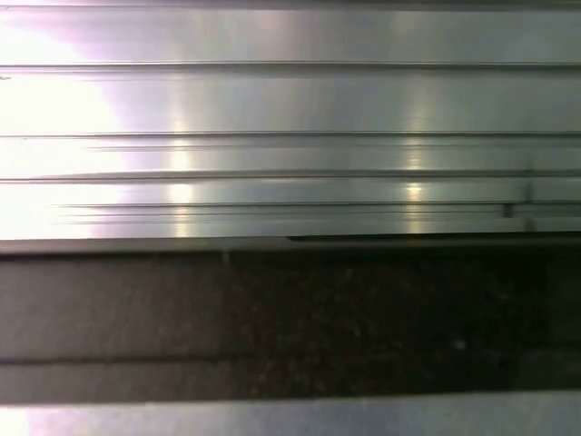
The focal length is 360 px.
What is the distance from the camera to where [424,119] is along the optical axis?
19.7 cm

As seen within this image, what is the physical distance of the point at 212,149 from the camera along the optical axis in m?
0.203

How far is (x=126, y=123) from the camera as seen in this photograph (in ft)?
0.638

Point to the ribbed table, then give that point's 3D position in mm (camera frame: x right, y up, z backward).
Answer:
(290, 109), at (0, 61, -194)

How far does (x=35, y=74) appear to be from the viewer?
190 millimetres

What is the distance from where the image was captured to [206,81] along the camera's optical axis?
0.192 meters

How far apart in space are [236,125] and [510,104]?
0.150 metres

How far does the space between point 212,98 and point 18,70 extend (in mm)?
105

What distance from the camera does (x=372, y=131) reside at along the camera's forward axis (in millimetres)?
198

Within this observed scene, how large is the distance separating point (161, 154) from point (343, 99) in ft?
0.348

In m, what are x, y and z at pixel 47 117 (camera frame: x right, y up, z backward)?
(-0.132, 0.057, -0.193)

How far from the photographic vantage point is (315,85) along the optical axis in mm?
192

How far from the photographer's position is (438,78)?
0.629 ft

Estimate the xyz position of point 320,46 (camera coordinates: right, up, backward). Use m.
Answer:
(0.016, 0.093, -0.190)

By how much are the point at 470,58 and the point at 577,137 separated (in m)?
0.087
